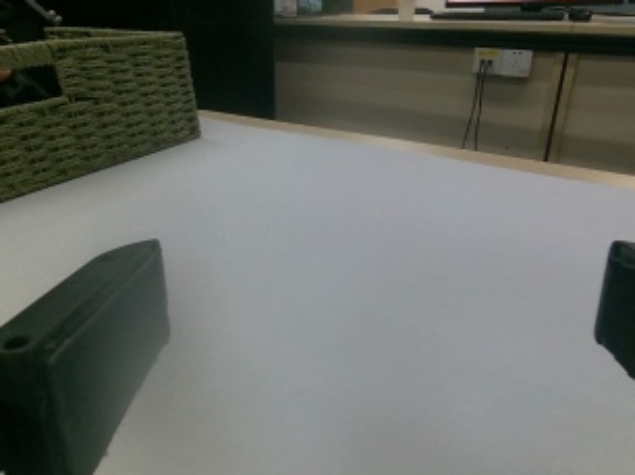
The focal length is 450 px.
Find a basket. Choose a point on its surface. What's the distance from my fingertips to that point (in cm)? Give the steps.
Where the fingertips would meet: at (375, 251), depth: about 11.2 cm
Basket: at (46, 123), depth: about 39.3 cm
Forward = object depth - fingertip depth = 39.3 - 11.2 = 28.1 cm
Right of the fingertips: about -26.6 cm
Down from the fingertips: about -9.6 cm
Total distance = sqrt(forward^2 + right^2 + down^2) = sqrt(28.1^2 + (-26.6)^2 + (-9.6)^2) = 39.9 cm
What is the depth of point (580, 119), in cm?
136.2
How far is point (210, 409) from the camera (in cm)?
18.9
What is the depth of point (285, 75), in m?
1.77
